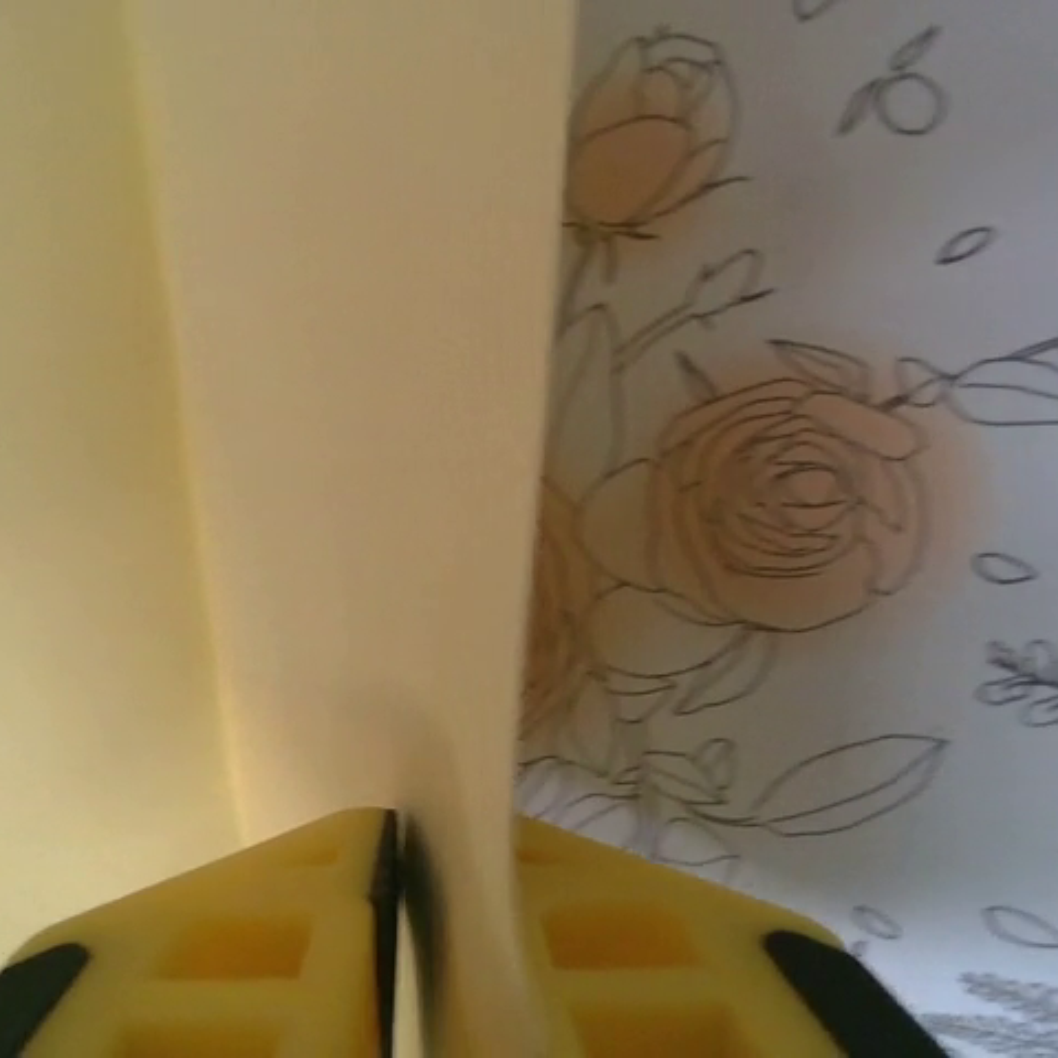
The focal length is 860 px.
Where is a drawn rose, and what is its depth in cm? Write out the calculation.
Pixel: (655, 115)
Edges: (572, 130), (730, 142)
Apparent span = √((730 - 572)² + (142 - 130)²) = 158 px
Physical span ≈ 1.6 cm
Distance = focal length · physical span / apparent span = 860 · 1.6 / 158 = 8.7 cm
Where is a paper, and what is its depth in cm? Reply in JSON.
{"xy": [816, 671], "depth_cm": 8.9}
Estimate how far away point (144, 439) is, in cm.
12.7
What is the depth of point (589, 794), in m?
0.103
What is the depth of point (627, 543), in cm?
9.5
